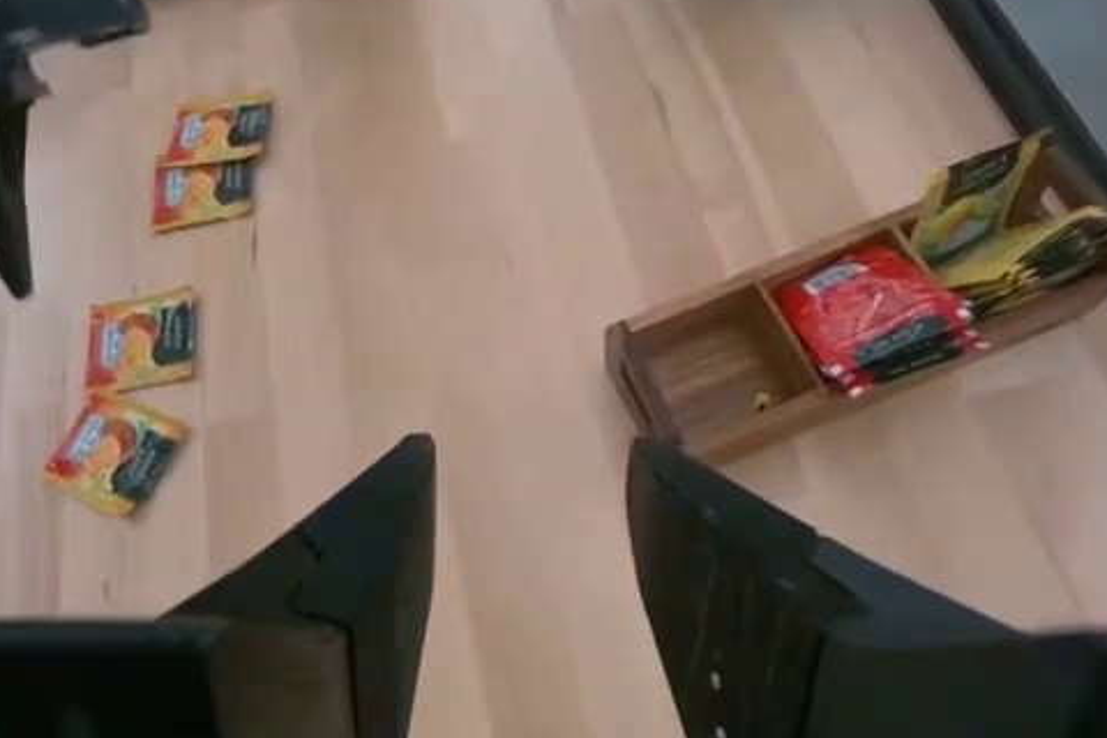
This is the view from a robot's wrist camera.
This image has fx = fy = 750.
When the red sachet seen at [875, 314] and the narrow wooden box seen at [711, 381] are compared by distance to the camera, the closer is the red sachet.
